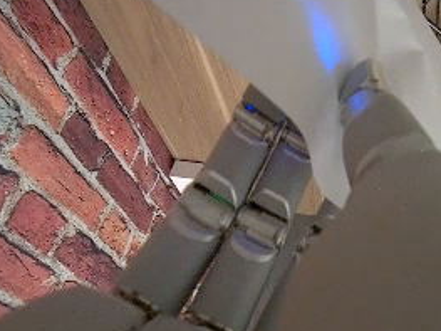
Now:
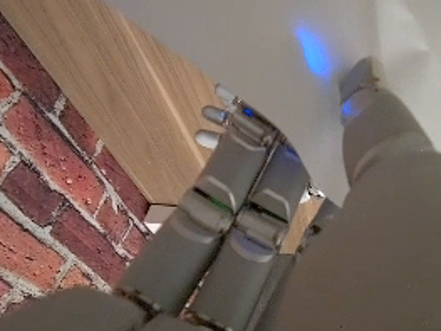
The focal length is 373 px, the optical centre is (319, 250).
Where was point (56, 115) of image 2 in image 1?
[104, 70]
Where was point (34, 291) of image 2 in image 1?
[83, 228]
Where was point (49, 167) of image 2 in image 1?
[97, 118]
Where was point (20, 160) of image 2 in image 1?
[76, 110]
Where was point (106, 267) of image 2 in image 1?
[137, 214]
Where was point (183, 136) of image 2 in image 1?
[215, 97]
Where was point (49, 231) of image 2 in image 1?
[95, 175]
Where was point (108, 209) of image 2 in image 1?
[140, 160]
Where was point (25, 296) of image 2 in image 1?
[77, 232]
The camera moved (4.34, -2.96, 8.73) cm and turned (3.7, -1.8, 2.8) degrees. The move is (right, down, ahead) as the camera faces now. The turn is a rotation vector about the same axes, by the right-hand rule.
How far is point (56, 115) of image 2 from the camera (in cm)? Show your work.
Same point in image 1: (104, 70)
Lens distortion: small, but non-square pixels can throw off triangulation
Depth by eye ≈ 55.4 cm
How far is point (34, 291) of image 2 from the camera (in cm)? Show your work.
Same point in image 1: (83, 228)
Lens distortion: small
Without the rotation = (83, 228) rotated by (-3.7, 1.8, -2.8) degrees = (99, 263)
Parallax in x = 99 − 34 = 65 px
Pixels from centre = 99 − 319 = -220 px
Depth = (focal length × move right − pixels from centre × move ahead) / parallax = (373 × 4.34 − (-220) × 8.73) / 65 = (1618.82 − (-1920.6)) / 65 = 3539.42 / 65 = 54.5 cm
